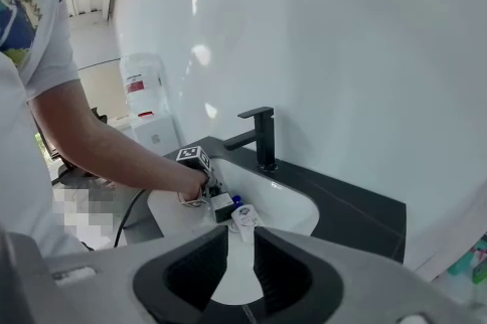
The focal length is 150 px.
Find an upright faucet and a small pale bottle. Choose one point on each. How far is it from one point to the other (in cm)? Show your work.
Upright faucet: at (262, 139), depth ≈ 43.4 cm
Small pale bottle: at (244, 214), depth ≈ 42.6 cm
Difference across the image ≈ 22.7 cm
Depth difference = 43.4 - 42.6 = 0.8 cm
Total distance = √(difference across the image² + depth difference²) = √(22.7² + 0.8²) = 22.7 cm
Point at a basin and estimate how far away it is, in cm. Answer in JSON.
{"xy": [285, 203], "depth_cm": 39.9}
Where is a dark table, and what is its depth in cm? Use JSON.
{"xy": [360, 203], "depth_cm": 29.5}
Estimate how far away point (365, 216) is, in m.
0.262
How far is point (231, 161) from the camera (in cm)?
54.6
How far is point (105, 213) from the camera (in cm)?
125.1
